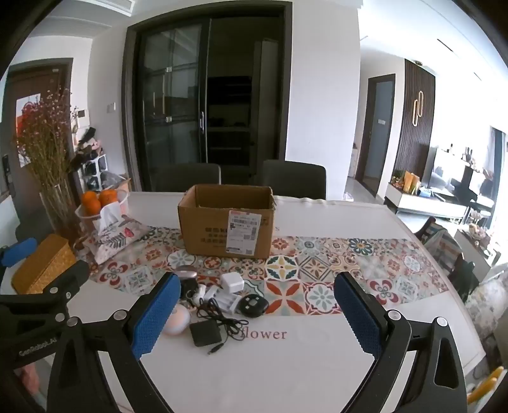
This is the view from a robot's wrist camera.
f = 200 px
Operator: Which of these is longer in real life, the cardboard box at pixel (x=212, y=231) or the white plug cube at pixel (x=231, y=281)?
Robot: the cardboard box
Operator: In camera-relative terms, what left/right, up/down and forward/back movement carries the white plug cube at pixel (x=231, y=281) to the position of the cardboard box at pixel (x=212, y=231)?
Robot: 5.4 centimeters left, then 10.6 centimeters up, then 6.3 centimeters forward
